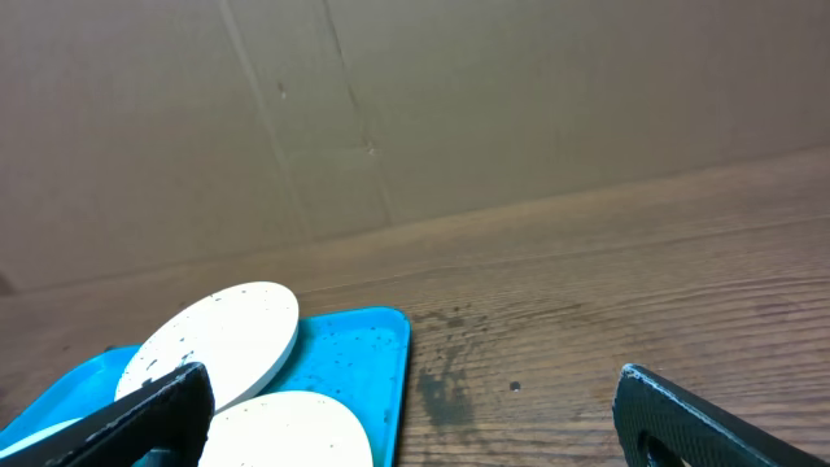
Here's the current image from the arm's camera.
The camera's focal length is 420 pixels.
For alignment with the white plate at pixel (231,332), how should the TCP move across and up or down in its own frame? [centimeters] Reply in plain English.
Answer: The alignment correction needed for the white plate at pixel (231,332) in the tool frame is 20.1 cm left and 22.2 cm down.
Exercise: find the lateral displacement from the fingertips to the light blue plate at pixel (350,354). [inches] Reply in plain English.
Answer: The TCP must translate sideways to align with the light blue plate at pixel (350,354), by 2.3 in left.
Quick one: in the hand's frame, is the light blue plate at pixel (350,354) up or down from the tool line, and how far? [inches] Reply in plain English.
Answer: For the arm to point straight at the light blue plate at pixel (350,354), its up/down shift in the gripper's own frame is 7.8 in down.
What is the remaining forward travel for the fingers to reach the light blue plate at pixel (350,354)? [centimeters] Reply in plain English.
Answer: The approach depth from the fingertips to the light blue plate at pixel (350,354) is about 23.9 cm.
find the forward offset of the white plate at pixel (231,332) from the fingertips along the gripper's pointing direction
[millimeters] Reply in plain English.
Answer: The approach depth from the fingertips to the white plate at pixel (231,332) is about 302 mm.
